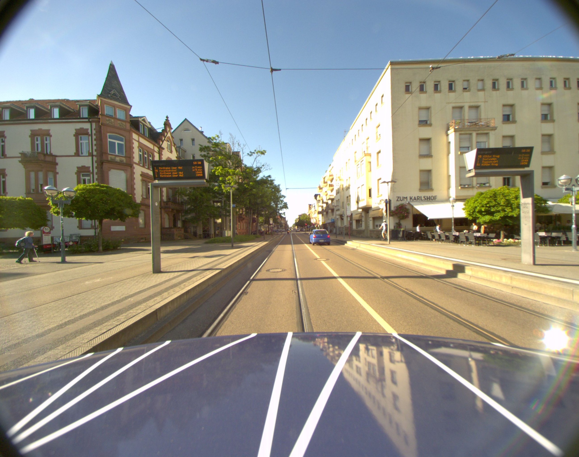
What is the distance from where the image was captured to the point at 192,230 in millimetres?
37608

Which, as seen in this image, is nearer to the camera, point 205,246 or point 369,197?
point 205,246

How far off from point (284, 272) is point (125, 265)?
774 cm

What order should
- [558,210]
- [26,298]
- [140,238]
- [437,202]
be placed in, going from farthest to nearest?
[140,238]
[437,202]
[558,210]
[26,298]

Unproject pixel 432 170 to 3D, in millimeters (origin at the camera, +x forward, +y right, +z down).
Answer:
(21151, 14765, -6262)

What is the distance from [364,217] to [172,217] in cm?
2900

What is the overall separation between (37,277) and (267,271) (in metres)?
9.04

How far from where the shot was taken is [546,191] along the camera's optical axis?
21.1m

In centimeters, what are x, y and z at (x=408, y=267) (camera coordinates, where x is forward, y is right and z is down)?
(809, 469, 145)

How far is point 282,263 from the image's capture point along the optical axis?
9870 mm

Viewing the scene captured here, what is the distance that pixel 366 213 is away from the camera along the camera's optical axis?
29.4m

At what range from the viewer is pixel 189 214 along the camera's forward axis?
3202 cm

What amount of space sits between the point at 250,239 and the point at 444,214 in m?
22.5

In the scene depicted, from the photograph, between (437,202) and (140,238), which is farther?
(140,238)

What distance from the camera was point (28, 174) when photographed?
2119 cm

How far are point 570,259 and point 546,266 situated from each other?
3.31m

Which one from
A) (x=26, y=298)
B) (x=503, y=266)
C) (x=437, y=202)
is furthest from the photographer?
(x=437, y=202)

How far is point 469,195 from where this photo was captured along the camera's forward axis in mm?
20296

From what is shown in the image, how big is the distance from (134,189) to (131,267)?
792 inches

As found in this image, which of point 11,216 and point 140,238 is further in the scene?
point 140,238

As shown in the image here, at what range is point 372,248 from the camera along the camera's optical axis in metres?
12.5

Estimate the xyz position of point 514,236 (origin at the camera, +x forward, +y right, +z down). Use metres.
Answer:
(16.81, 18.47, 0.47)

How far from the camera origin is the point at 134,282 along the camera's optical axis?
19.6ft
